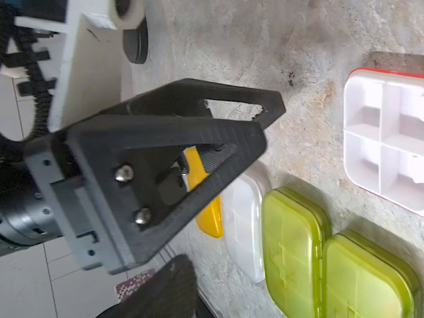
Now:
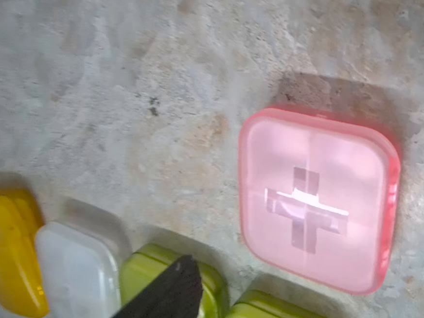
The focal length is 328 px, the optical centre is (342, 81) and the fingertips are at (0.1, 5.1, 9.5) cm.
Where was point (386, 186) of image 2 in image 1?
out of view
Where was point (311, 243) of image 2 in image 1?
[388, 180]
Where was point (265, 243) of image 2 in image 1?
[356, 178]
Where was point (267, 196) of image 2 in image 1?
[355, 137]
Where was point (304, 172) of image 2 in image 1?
[380, 118]
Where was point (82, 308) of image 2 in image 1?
[241, 231]
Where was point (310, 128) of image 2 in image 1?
[383, 78]
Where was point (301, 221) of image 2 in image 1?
[379, 160]
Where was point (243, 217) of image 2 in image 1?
[343, 163]
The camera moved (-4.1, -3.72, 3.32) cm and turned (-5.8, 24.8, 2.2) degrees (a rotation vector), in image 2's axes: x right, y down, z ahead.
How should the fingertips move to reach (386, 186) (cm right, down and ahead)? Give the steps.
Match in image 1: out of view, so can't triangulate
Depth by eye: about 12.7 cm
Right of the camera: about 1.7 cm
Down from the camera: about 3.8 cm
From the fingertips = (right, down, depth) - fingertips = (1.7, 3.8, 12.7) - (0.1, 5.1, 9.5) = (1.6, -1.3, 3.2) cm
If I closed now, would that point be between the fingertips? no
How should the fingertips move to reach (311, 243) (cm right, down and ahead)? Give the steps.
Match in image 1: (388, 180)
Lens distortion: small
Corrected for the turn = (388, 180) rotated by (5.8, -24.8, -2.2) degrees = (247, 148)
Parallax in y = 148 - 243 = -95 px
Pixels from centre = 148 - 81 = 67 px
Depth = (focal length * move down - pixels from centre * move ahead) / parallax = (328 * (-3.72) - 67 * 3.32) / (-95) = (-1220.16 - 222.44) / (-95) = -1442.6 / (-95) = 15.2 cm
Right of the camera: about -1.4 cm
Down from the camera: about 7.0 cm
From the fingertips = (right, down, depth) - fingertips = (-1.4, 7.0, 15.2) - (0.1, 5.1, 9.5) = (-1.5, 1.9, 5.7) cm
If I closed now, would that point be between the fingertips? no
